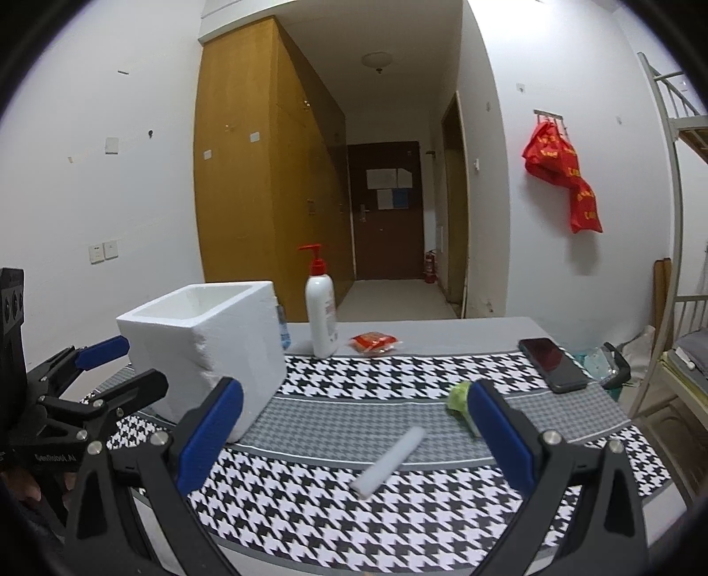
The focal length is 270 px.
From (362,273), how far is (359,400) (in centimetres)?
376.8

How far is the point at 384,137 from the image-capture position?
3.398 metres

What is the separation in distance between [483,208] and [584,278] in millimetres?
787

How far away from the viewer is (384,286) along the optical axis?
12.285 feet

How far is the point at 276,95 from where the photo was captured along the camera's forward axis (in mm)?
1292

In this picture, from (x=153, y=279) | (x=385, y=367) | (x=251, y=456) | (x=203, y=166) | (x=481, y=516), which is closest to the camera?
(x=481, y=516)

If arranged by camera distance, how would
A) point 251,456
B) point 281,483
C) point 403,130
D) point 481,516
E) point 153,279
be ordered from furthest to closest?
point 403,130, point 153,279, point 251,456, point 281,483, point 481,516

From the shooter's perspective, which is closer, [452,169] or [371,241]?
[452,169]

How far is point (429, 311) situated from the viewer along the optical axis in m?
2.709

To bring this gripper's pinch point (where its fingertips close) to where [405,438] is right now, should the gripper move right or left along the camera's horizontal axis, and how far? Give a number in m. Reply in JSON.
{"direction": "right", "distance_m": 0.055}

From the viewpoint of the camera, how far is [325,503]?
0.205 metres

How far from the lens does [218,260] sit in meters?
1.593

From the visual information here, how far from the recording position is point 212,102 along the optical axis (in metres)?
1.247

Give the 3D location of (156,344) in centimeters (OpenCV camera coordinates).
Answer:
(-22.7, 5.0, 24.8)

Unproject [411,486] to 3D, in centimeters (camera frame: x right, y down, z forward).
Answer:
(5.6, 18.2, 21.8)

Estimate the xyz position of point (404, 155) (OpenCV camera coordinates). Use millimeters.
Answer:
(716, -2082, 3443)

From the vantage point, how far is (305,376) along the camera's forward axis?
429 millimetres

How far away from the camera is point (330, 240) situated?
2.762m

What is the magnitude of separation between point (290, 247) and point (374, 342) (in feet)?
4.522

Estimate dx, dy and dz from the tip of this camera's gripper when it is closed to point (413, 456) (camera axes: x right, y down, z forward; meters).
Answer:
(0.063, 0.132, 0.128)

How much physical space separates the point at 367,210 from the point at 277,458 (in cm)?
384.3

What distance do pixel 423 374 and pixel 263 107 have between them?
5.387ft

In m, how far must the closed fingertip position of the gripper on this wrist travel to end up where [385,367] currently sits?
0.324

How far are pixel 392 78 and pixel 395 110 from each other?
1094mm

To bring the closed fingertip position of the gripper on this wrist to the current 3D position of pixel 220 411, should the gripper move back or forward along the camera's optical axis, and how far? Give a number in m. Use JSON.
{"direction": "back", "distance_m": 0.043}

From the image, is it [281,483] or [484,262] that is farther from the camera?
[484,262]
